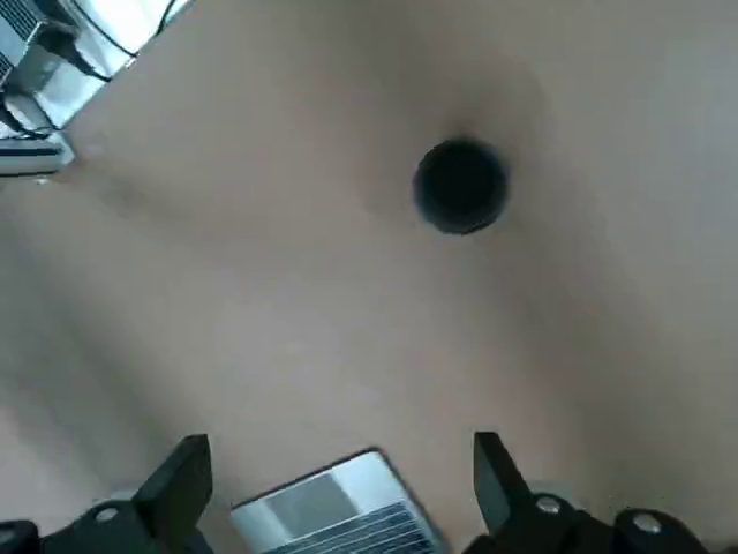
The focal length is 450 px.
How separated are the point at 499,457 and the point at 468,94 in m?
0.446

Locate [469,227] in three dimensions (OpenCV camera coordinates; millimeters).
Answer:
(98, -50, 439)

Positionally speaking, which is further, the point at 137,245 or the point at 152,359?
the point at 152,359

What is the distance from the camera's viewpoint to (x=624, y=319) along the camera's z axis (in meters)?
0.515

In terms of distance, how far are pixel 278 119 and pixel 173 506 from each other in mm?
493

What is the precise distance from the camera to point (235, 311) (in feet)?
2.051

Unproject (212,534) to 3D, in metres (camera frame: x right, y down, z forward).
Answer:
(-0.272, 0.442, 0.765)

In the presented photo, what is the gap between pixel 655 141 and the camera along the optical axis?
457 millimetres

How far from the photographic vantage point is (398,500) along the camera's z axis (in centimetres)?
65.3

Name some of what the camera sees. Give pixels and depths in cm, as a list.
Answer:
- pen holder (461, 186): 49.7 cm

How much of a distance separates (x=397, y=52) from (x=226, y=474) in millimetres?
663

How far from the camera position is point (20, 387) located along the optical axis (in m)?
0.762

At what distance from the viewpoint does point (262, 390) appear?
654 mm

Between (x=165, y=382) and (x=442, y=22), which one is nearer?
(x=442, y=22)

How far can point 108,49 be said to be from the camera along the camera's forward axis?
21.94 inches

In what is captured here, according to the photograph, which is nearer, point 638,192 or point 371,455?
point 638,192

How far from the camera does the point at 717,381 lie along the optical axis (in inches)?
20.14

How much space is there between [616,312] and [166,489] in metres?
0.526
